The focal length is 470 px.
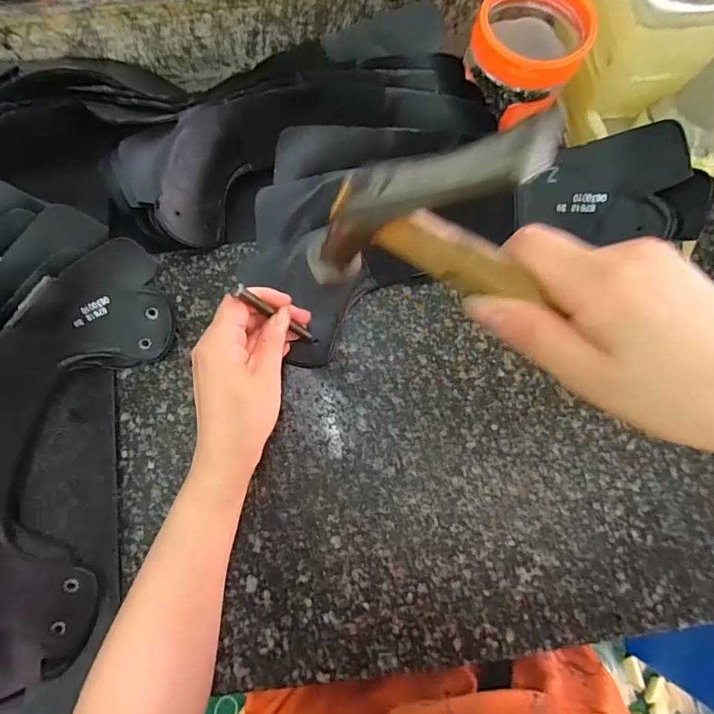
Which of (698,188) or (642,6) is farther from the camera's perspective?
(642,6)

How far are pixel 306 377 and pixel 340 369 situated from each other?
0.03m

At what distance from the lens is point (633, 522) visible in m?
0.37

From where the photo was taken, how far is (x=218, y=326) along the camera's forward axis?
303 millimetres

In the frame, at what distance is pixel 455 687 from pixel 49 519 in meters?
0.34

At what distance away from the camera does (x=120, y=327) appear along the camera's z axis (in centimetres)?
34.7

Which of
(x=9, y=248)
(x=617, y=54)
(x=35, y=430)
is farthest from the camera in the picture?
(x=617, y=54)

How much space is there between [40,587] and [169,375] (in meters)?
0.17

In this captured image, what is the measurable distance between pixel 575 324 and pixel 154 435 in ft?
0.99

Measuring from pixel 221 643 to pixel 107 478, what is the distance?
0.15m

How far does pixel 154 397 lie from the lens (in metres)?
0.36

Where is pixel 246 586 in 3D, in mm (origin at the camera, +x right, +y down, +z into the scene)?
(-84, 168, 336)

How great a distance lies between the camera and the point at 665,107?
37.8cm

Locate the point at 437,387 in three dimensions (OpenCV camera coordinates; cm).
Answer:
(6.1, 2.5, 38.5)

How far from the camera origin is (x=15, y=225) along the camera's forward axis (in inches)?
11.65

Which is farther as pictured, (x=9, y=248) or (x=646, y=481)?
(x=646, y=481)

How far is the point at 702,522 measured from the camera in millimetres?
378

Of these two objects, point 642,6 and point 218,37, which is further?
point 218,37

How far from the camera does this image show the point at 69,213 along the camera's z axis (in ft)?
1.00

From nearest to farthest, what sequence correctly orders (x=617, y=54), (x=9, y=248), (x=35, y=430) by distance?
(x=9, y=248)
(x=35, y=430)
(x=617, y=54)

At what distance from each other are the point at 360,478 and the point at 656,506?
0.22 meters

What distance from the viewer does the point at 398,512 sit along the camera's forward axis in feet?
1.18

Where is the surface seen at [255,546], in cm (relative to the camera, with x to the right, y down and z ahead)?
(-7.9, 14.2, 34.3)
